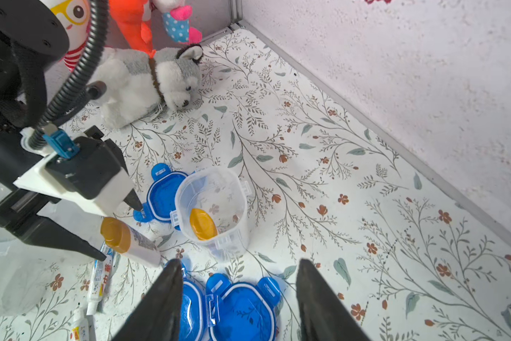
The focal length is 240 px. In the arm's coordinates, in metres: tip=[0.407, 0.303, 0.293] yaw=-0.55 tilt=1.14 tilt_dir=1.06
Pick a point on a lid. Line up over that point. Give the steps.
Lid: at (243, 330)
Spot straight below the gripper: (255, 319)
Error right in the picture ≈ -0.016 m
Error up in the picture ≈ -0.011 m
Picture right, in the arm's axes = (cos(yaw), sin(yaw)) = (cos(-0.55), sin(-0.55)) = (0.853, -0.523)
Picture up, in the arm's axes = (-sin(yaw), cos(yaw)) = (0.523, 0.853)
Move = error right · picture right + error up · picture up = -0.016 · (0.853, -0.523) + (-0.011) · (0.523, 0.853) = (-0.019, -0.001) m
Goal = tip + move = (0.407, 0.303) + (-0.019, -0.001) = (0.388, 0.302) m
Length of the move = √((-0.019)² + (-0.001)²) = 0.019 m
Lined up already (within 0.02 m)? 0.019 < 0.02, so yes
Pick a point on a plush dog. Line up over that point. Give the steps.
Plush dog: at (147, 82)
Spot straight below the gripper: (255, 319)
Error right in the picture ≈ -0.201 m
Error up in the picture ≈ 0.352 m
Picture right, in the arm's axes = (cos(yaw), sin(yaw)) = (cos(-0.55), sin(-0.55)) = (0.853, -0.523)
Picture up, in the arm's axes = (-sin(yaw), cos(yaw)) = (0.523, 0.853)
Move = error right · picture right + error up · picture up = -0.201 · (0.853, -0.523) + 0.352 · (0.523, 0.853) = (0.013, 0.405) m
Goal = tip + move = (0.407, 0.303) + (0.013, 0.405) = (0.420, 0.708) m
Length of the move = √(0.013² + 0.405²) = 0.405 m
Lined up already (within 0.02 m)? 0.405 ≥ 0.02, so no
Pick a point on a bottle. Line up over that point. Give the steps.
Bottle: at (126, 241)
Spot straight below the gripper: (255, 319)
Error right in the picture ≈ -0.145 m
Error up in the picture ≈ 0.062 m
Picture right, in the arm's axes = (cos(yaw), sin(yaw)) = (cos(-0.55), sin(-0.55)) = (0.853, -0.523)
Picture up, in the arm's axes = (-sin(yaw), cos(yaw)) = (0.523, 0.853)
Move = error right · picture right + error up · picture up = -0.145 · (0.853, -0.523) + 0.062 · (0.523, 0.853) = (-0.091, 0.129) m
Goal = tip + move = (0.407, 0.303) + (-0.091, 0.129) = (0.316, 0.432) m
Length of the move = √((-0.091)² + 0.129²) = 0.158 m
Lined up already (within 0.02 m)? 0.158 ≥ 0.02, so no
